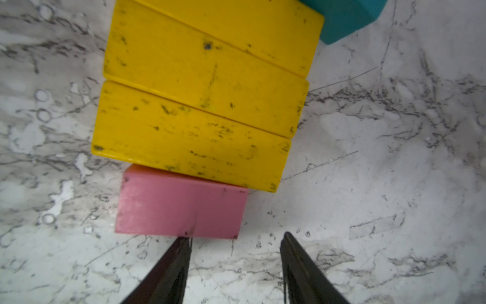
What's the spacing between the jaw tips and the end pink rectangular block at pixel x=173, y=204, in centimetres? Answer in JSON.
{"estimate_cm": 4.3}
